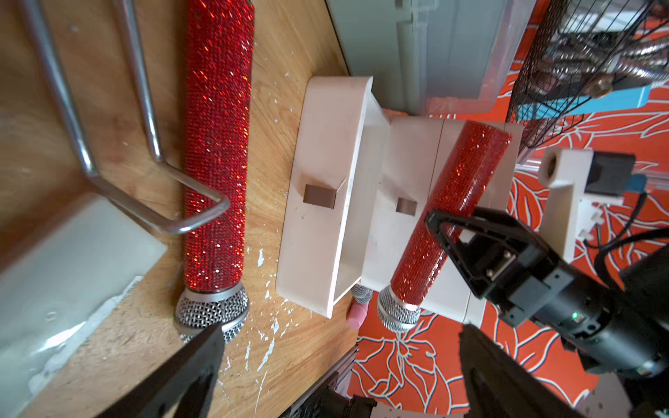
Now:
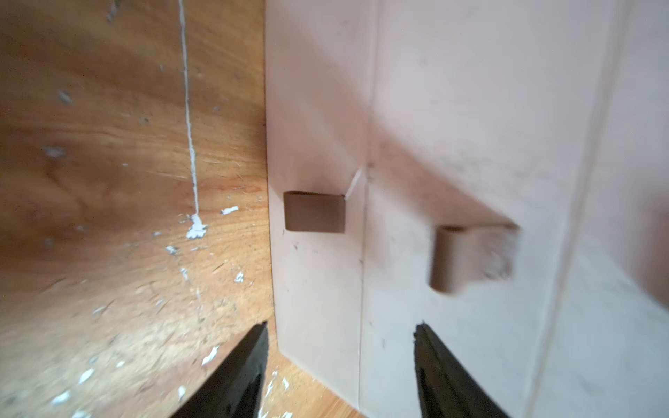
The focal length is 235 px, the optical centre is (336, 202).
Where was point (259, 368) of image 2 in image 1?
on the gripper
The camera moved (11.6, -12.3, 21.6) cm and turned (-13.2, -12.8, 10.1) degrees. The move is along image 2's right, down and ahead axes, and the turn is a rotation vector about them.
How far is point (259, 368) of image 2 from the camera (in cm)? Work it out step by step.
In image 1: it moves with the camera, so can't triangulate
Depth by eye ≈ 9.4 cm
